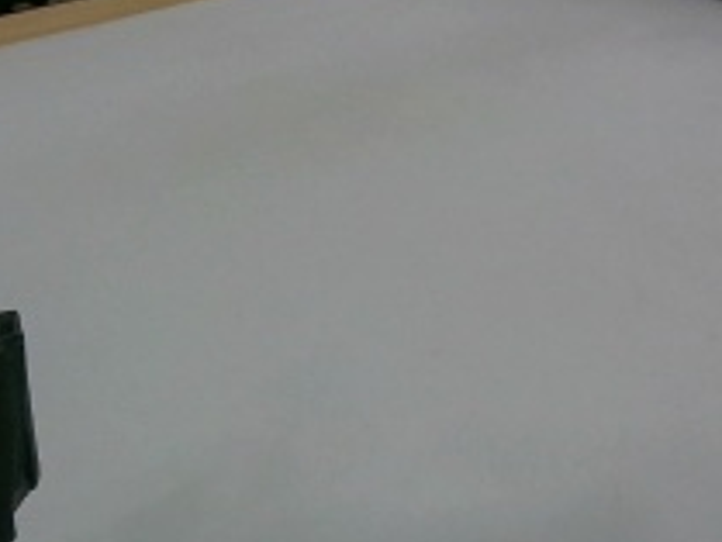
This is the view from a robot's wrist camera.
the depth at the surface at (x=8, y=108)? Tell me briefly.
Answer: Close to 323 mm.
What's the depth of the surface at (x=108, y=201) in this frame? Tell me briefly.
Answer: That's 269 mm.
which one closer to camera, the surface at (x=613, y=126) or the surface at (x=329, y=319)? Tell me briefly.
Answer: Looks like the surface at (x=329, y=319).
